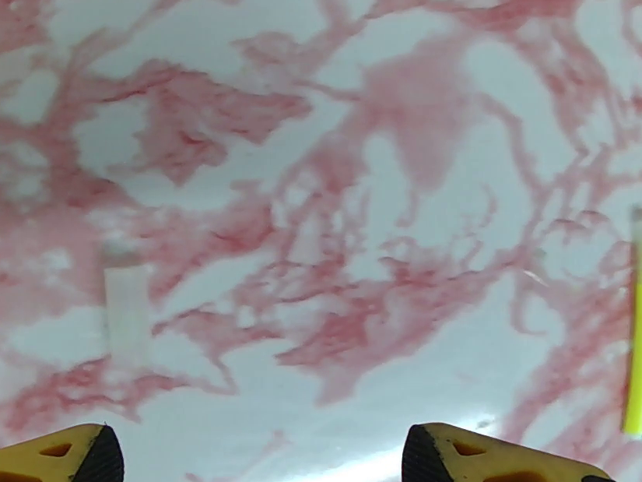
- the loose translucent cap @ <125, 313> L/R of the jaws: Left.
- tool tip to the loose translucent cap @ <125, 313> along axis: 8.8 cm.
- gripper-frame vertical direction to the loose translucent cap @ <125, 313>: Down.
